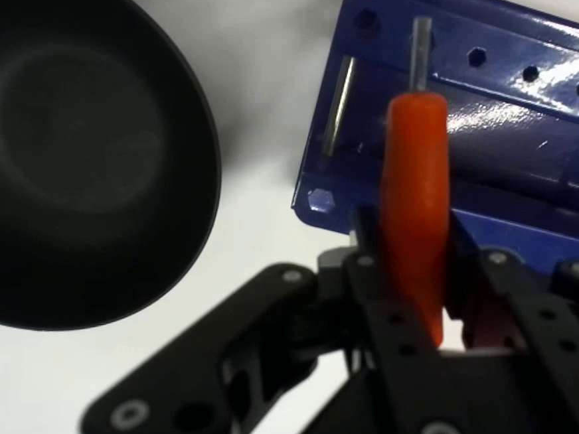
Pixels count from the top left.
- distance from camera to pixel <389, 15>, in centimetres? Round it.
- approximately 21 cm
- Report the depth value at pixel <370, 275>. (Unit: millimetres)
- approximately 117 mm
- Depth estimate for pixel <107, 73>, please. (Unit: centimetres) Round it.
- approximately 30 cm
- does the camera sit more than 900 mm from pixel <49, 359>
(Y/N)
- N
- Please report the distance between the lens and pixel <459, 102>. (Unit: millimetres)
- approximately 261 mm
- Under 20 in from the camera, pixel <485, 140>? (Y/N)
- Y
